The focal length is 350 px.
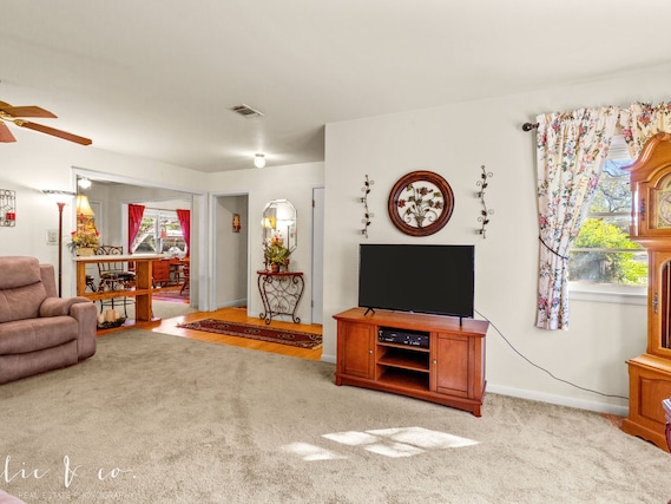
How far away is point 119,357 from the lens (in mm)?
3760

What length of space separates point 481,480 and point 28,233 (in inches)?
196

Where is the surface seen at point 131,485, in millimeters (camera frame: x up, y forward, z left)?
(-1151, 1758, 1005)

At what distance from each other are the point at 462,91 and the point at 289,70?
4.57ft

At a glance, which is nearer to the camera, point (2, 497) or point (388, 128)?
point (2, 497)

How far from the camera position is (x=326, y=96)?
2978 mm

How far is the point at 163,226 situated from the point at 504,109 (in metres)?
9.29

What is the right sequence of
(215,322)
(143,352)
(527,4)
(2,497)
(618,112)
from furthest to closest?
(215,322)
(143,352)
(618,112)
(527,4)
(2,497)

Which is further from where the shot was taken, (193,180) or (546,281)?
(193,180)

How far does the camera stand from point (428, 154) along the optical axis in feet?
10.4

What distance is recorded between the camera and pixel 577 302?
2667 millimetres

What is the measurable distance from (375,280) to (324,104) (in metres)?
1.63

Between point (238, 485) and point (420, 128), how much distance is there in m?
2.98

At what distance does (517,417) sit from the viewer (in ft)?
8.17

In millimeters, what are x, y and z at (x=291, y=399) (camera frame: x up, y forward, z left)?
(-1150, 2759, 340)

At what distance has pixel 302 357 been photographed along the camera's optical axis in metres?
3.83

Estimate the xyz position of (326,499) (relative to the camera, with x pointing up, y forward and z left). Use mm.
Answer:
(-1168, 1665, 44)

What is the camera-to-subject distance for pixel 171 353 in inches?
153

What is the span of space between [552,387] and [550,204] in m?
1.43

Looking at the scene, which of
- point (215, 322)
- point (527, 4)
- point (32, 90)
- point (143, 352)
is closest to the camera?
point (527, 4)

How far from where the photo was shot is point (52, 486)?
1.75 metres

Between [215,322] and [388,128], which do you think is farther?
[215,322]

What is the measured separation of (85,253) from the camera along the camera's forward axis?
4493mm
